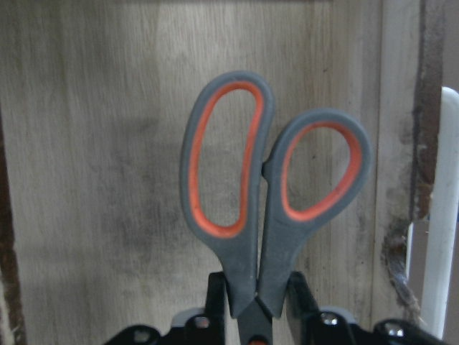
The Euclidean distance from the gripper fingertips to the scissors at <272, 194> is 5.6 cm.
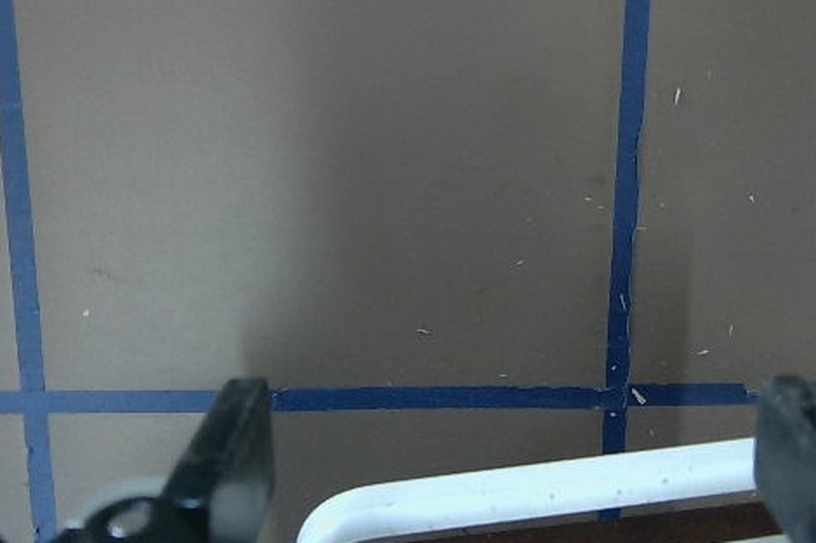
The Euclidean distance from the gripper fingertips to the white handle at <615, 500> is 4.9 cm.
